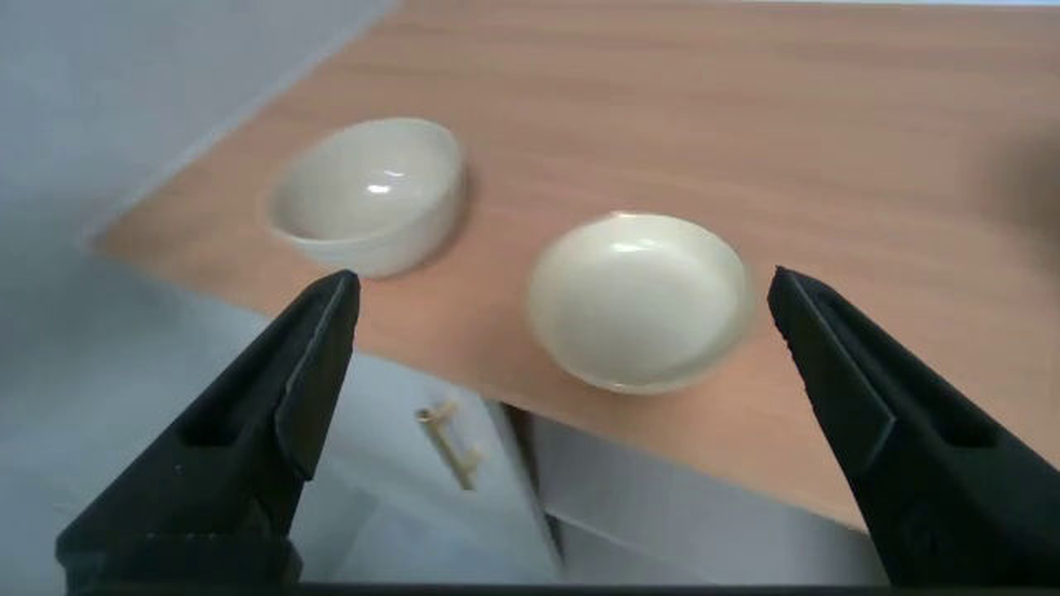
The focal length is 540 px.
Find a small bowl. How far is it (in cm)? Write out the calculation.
Pixel: (641, 292)
Endpoints: (527, 303), (752, 303)
Apparent size = 752 - 527 = 225 px
Actual size ≈ 14.4 cm
Distance = focal length · actual size / apparent size = 540 · 14.4 / 225 = 34.6 cm
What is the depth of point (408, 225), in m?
0.37
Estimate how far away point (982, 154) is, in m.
0.41
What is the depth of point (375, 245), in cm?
36.7
